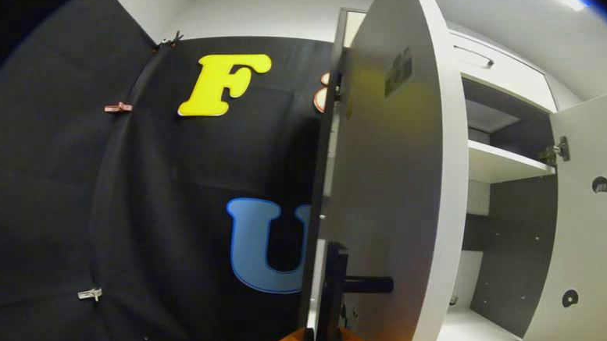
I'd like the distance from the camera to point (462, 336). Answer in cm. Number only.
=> 13.6
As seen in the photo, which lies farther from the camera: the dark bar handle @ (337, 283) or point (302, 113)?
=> point (302, 113)
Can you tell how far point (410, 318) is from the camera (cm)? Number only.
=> 7.7
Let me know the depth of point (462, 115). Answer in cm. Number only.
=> 8.5
